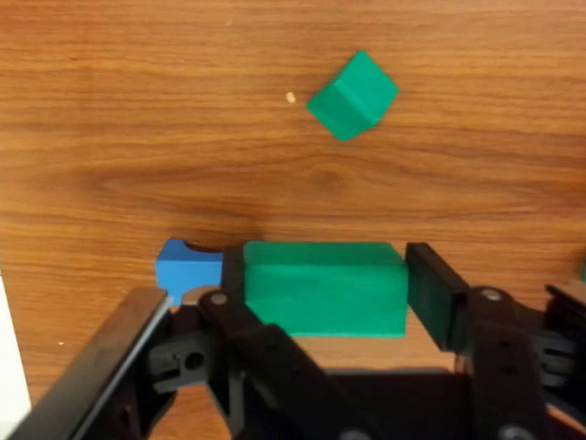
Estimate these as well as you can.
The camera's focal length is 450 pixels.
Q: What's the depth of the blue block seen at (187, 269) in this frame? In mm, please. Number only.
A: 240
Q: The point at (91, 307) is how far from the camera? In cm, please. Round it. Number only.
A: 29
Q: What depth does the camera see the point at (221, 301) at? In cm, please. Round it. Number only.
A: 12
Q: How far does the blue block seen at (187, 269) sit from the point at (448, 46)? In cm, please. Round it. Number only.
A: 18
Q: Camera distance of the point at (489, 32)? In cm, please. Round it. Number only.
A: 23
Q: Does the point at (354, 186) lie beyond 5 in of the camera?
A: yes
